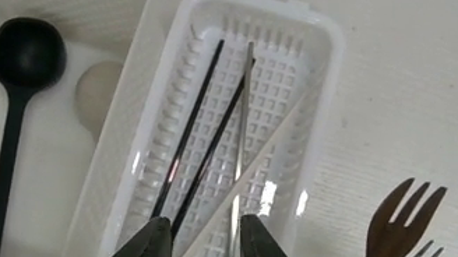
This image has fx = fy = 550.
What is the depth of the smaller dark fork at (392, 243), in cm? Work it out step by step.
Physical size ≈ 2.1 cm
Endpoints: (369, 231), (407, 252)
Size in the image = √((407 - 369)² + (252 - 231)²) = 43 px
Distance from the camera = focal length · physical size / size in the image = 550 · 2.1 / 43 = 26.9 cm
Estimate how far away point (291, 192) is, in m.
0.332
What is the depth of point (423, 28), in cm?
37.9
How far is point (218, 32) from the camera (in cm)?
37.2
